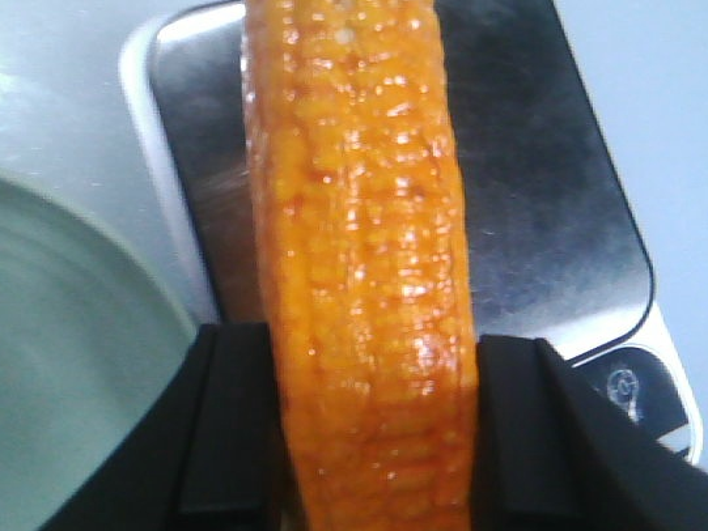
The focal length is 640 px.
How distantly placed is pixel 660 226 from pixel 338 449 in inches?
8.14

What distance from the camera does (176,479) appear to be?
0.080 m

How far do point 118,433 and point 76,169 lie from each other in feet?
0.277

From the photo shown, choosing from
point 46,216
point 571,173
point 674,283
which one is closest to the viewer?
point 46,216

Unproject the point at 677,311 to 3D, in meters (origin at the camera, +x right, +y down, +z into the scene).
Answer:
(0.129, 0.018, 0.254)

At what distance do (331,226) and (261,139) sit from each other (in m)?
0.020

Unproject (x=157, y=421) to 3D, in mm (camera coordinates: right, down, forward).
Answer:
(-27, 21, 90)

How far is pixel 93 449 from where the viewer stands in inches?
7.71

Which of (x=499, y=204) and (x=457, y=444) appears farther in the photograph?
(x=499, y=204)

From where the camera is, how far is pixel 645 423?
0.218 m

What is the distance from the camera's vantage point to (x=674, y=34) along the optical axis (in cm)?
27.0

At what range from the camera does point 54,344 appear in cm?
19.7

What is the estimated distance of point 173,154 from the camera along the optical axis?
7.08 inches

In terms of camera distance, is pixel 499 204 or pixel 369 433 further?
pixel 499 204

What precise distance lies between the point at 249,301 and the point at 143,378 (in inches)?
1.79

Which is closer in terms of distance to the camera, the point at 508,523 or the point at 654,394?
the point at 508,523

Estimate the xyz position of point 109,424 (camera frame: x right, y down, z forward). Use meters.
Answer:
(-0.072, 0.047, 0.197)

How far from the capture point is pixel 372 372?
0.322 feet

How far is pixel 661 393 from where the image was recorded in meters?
0.221

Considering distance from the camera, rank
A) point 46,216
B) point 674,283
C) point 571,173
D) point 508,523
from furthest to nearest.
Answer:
point 674,283 > point 571,173 > point 46,216 > point 508,523

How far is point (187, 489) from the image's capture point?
8.2 cm

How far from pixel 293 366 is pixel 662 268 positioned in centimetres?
20.5

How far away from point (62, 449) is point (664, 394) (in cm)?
19.3
